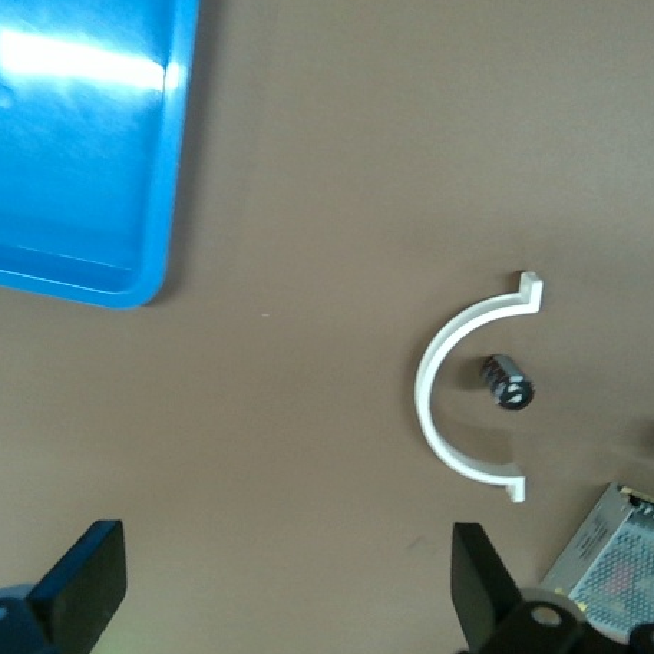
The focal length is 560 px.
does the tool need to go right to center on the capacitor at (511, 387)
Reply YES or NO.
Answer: YES
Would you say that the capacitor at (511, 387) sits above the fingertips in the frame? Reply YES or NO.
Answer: YES.
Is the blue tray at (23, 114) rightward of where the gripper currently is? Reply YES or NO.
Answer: NO
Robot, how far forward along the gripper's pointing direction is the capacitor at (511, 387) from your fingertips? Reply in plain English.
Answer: About 0.255 meters, forward only.
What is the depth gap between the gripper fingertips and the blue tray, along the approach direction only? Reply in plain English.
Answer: About 0.252 meters.
